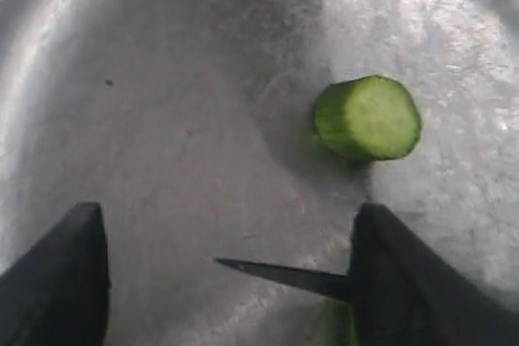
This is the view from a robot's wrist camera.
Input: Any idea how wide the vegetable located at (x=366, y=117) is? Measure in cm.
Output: 3.4
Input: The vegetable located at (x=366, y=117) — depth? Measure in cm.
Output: 20.2
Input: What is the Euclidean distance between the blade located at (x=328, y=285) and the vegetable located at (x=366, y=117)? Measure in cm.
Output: 5.2
